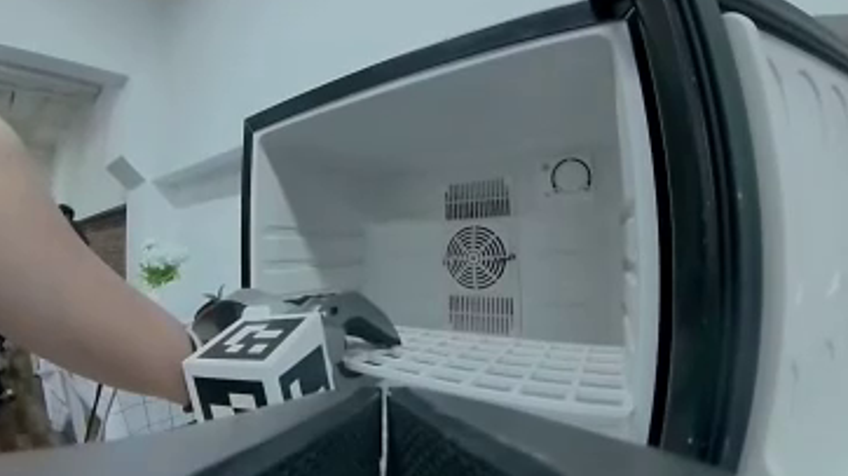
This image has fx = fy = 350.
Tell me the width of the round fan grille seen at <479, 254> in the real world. About 84 millimetres, judging by the image.
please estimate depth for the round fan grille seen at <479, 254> Close to 454 millimetres.
